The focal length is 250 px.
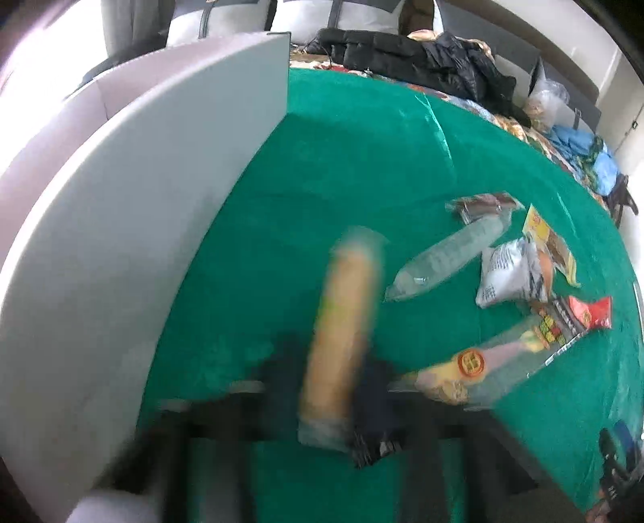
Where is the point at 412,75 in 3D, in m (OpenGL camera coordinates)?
(0.271, 0.620, -0.540)

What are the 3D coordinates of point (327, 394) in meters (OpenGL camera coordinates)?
(0.001, -0.046, -0.090)

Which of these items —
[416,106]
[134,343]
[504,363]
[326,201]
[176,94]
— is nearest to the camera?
[176,94]

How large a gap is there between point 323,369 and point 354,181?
0.148 m

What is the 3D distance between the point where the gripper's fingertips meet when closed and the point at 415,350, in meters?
0.053

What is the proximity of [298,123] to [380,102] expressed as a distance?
0.141 metres

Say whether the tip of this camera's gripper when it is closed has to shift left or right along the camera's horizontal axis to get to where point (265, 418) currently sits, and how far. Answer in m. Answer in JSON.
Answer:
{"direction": "left", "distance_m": 0.018}

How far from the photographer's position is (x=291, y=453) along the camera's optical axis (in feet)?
0.332

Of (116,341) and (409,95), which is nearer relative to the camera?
(116,341)

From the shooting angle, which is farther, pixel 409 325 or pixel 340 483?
pixel 409 325

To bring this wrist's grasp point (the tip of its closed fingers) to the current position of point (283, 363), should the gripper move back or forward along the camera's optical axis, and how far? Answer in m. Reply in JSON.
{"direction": "back", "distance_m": 0.038}

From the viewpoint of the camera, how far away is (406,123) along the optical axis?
251mm

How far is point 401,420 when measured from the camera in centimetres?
6.5

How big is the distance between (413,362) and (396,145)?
8.19 inches

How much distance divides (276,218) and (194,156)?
0.071m

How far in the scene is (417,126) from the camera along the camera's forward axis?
0.253 meters

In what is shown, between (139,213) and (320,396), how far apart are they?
0.349 ft

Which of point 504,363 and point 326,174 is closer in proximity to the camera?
point 504,363

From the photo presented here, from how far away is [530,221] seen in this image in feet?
0.654

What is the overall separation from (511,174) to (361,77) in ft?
0.959

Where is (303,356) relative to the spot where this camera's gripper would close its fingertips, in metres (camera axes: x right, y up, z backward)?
(-0.009, 0.002, 0.031)

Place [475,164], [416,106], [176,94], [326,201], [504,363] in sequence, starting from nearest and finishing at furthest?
[176,94] → [504,363] → [326,201] → [475,164] → [416,106]

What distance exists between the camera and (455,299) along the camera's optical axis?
5.88 inches

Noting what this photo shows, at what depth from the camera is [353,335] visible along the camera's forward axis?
0.347 feet

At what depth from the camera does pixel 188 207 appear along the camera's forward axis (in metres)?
0.118

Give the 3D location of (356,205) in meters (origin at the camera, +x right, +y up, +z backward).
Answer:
(0.023, 0.052, -0.175)

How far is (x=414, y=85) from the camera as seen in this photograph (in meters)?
0.542
